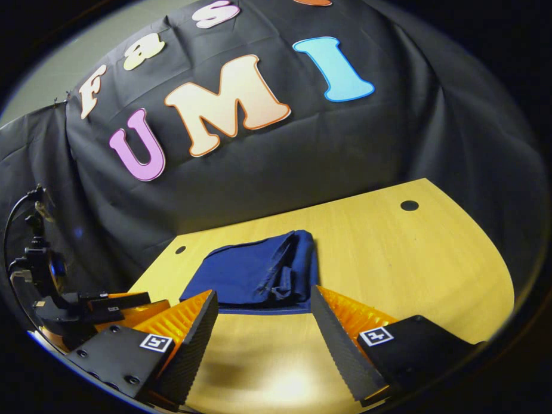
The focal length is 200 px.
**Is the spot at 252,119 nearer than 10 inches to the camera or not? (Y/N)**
N

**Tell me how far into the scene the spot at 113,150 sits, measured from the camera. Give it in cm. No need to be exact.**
64 centimeters

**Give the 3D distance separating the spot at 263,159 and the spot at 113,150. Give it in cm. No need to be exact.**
76 centimeters

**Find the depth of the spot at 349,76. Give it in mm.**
450 millimeters

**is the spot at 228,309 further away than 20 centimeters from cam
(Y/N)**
Y

